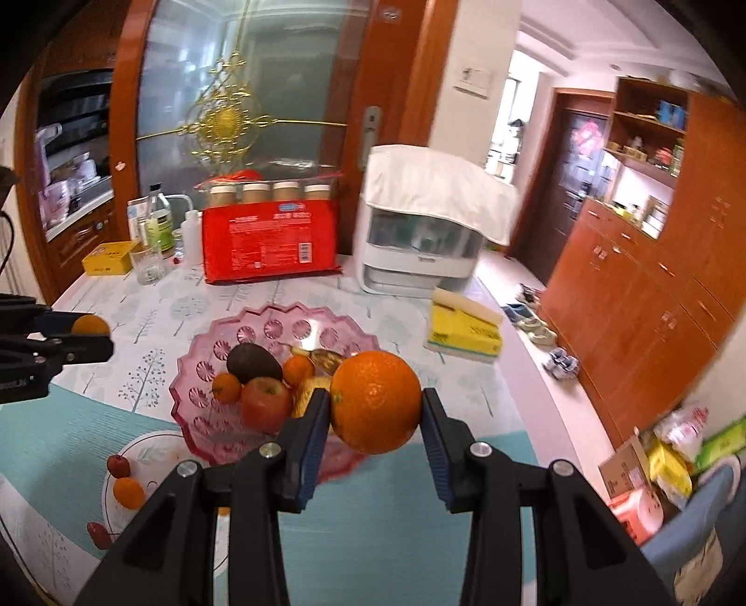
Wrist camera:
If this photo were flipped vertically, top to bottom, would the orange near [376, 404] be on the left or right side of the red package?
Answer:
right
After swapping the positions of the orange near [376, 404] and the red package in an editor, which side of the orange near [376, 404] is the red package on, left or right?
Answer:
right
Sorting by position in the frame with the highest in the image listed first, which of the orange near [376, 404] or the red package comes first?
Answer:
the red package
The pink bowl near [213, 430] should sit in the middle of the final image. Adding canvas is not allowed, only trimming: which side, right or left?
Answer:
right
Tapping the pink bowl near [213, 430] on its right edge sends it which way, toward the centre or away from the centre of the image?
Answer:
away from the centre
